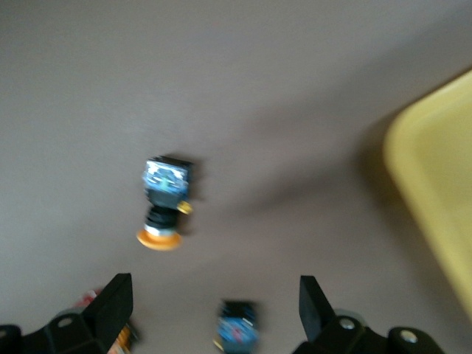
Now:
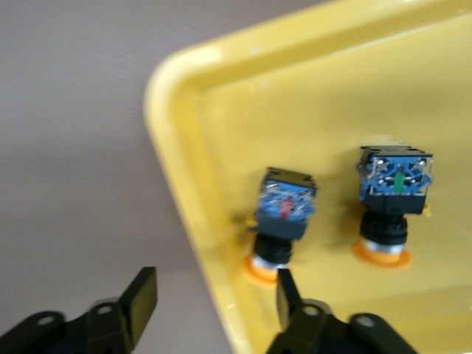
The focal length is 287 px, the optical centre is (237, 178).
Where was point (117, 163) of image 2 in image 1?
[341, 204]
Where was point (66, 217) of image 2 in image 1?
[299, 262]
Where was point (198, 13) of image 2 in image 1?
[395, 73]
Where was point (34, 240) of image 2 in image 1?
[271, 290]
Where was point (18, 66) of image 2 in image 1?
[256, 152]
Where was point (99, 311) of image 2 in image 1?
on the gripper
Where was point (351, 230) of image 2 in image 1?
out of view
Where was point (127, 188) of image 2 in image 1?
[351, 222]
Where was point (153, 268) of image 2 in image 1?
on the gripper
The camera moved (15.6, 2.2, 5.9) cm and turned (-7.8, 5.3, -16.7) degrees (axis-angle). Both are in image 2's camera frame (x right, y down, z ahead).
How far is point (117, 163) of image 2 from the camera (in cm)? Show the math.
In image 1: (341, 204)
Lens distortion: small
With the camera's turn undone = (341, 204) rotated by (7.8, -5.3, 16.7) degrees = (306, 189)
Shift in x = 306 - 117 = 189 px
Pixels from centre = 306 - 237 = 69 px
Depth = (focal length · move right - pixels from centre · move ahead) / shift = (287 · 15.6 - 69 · 5.9) / 189 = (4477.2 - 407.1) / 189 = 4070.1 / 189 = 21.5 cm
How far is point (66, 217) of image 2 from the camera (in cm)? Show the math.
In image 1: (299, 262)
Lens distortion: small
With the camera's turn undone = (299, 262) rotated by (7.8, -5.3, 16.7) degrees = (251, 230)
Shift in x = 251 - 66 = 185 px
Pixels from centre = 251 - 237 = 14 px
Depth = (focal length · move right - pixels from centre · move ahead) / shift = (287 · 15.6 - 14 · 5.9) / 185 = (4477.2 - 82.6) / 185 = 4394.6 / 185 = 23.8 cm
